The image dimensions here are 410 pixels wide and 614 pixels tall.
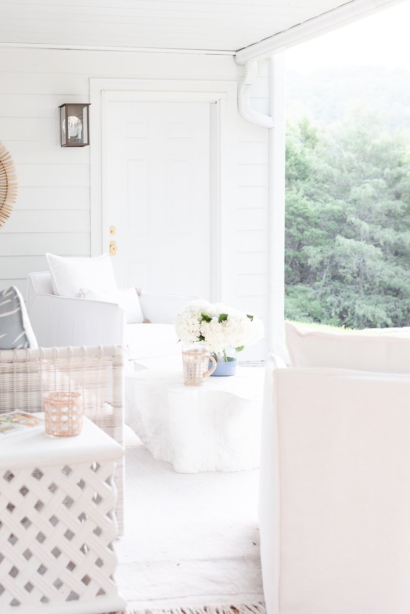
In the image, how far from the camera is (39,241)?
19.8 feet

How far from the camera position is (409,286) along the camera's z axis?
1199cm

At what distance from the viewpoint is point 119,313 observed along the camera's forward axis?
4.20 m

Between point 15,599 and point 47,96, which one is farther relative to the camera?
point 47,96

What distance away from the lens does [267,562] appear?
218cm

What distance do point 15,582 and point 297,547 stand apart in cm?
78

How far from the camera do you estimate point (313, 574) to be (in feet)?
6.72

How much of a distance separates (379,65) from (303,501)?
11.8m

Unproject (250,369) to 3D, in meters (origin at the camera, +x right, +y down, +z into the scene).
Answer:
(0.23, 0.32, 4.01)

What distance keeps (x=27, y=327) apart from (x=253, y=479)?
127 centimetres

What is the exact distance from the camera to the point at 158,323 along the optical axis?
17.6ft

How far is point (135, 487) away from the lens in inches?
130

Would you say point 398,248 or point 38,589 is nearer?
point 38,589

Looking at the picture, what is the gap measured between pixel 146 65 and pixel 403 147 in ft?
23.5

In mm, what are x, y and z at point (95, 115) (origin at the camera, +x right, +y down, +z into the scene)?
(-849, -1482, 6061)

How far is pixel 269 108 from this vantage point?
21.1 ft

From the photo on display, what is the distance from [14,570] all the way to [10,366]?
28.6 inches

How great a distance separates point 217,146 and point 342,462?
4729 mm

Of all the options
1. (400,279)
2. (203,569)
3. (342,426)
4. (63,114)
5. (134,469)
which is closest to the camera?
(342,426)

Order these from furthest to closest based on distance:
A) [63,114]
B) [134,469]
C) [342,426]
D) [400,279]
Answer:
[400,279]
[63,114]
[134,469]
[342,426]

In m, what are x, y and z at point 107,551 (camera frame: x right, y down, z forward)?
(-0.28, 0.70, 2.22)

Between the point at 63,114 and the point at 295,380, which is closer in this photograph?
the point at 295,380

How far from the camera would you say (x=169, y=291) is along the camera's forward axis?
21.2 ft
